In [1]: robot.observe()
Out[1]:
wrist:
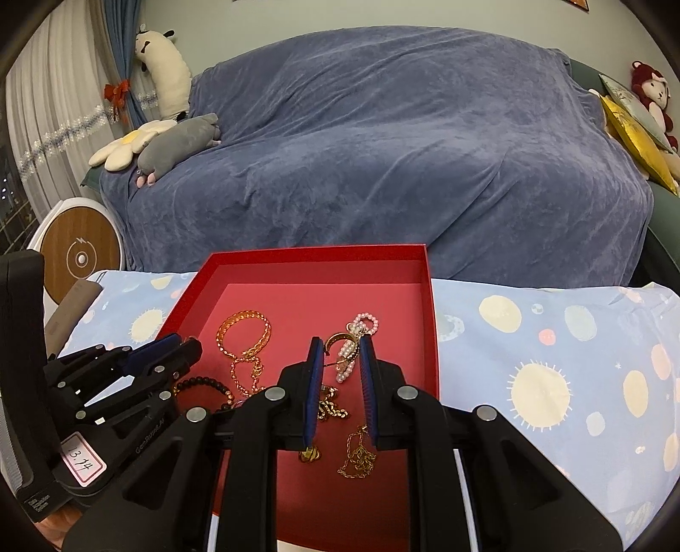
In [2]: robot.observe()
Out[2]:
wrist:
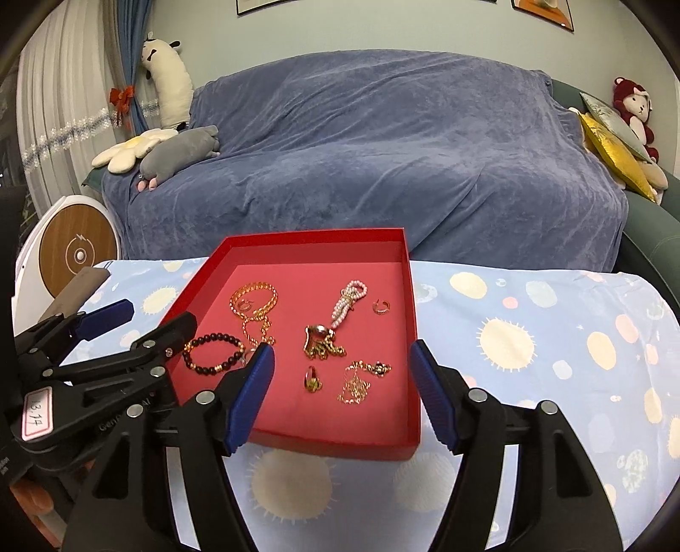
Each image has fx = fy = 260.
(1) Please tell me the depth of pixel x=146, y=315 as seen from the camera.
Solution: Approx. 29.6 centimeters
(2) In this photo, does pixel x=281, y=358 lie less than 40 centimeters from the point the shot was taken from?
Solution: Yep
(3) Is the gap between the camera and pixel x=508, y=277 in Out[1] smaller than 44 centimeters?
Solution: Nope
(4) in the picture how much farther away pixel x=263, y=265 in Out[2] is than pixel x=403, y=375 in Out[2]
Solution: Approx. 15.4 centimeters
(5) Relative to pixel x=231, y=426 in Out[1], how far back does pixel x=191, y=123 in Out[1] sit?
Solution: Approx. 84.7 centimeters
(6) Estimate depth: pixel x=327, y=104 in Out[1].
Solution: Approx. 85.0 centimeters
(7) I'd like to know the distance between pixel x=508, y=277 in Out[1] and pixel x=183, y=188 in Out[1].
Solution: Approx. 107.7 centimeters
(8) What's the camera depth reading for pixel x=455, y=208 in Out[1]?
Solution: Approx. 59.5 centimeters
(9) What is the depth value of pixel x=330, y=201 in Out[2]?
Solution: Approx. 73.0 centimeters
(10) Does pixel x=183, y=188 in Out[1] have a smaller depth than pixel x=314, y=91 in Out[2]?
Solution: Yep
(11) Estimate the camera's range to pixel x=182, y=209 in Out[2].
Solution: Approx. 82.4 centimeters
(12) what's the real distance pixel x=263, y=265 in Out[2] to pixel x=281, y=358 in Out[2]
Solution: Approx. 16.3 centimeters
